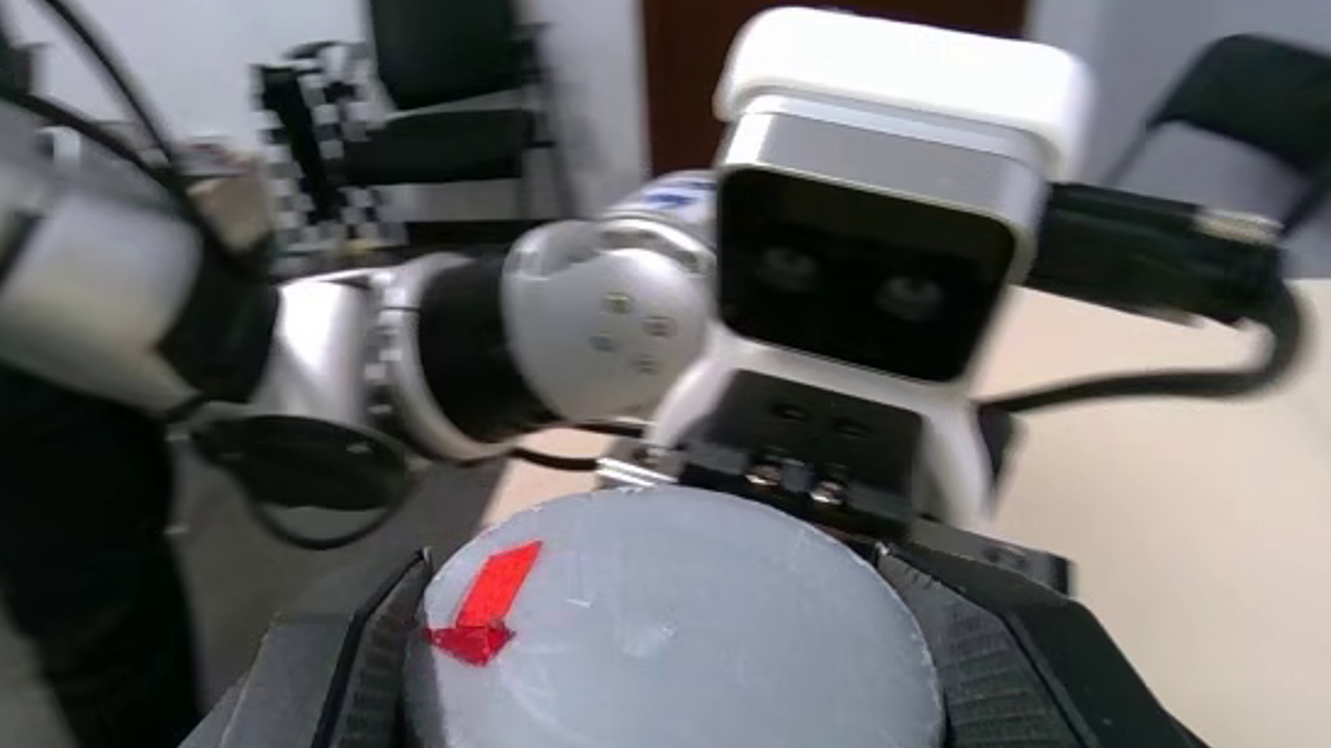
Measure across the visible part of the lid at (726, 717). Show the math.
True size ≈ 4.4 cm
Edge pixels: (408, 717), (942, 717)
Size in the image = 942 - 408 = 534 px
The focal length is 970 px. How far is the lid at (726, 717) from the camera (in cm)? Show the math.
Depth = focal length × true size / size in the image = 970 × 4.4 / 534 = 8.0 cm
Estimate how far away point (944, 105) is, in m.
0.125
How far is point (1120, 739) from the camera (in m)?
0.063
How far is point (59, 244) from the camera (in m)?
0.259
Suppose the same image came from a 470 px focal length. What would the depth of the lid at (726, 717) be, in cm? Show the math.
Depth = focal length × true size / size in the image = 470 × 4.4 / 534 = 3.9 cm
